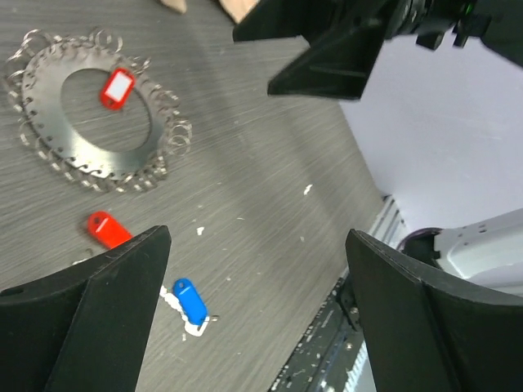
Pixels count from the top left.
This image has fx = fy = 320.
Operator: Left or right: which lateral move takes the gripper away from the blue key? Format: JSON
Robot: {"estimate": "right"}
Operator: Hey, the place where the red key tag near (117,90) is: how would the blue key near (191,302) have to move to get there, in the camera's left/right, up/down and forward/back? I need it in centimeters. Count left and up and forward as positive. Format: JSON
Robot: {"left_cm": 7.4, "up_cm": 20.6, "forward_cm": 0.5}
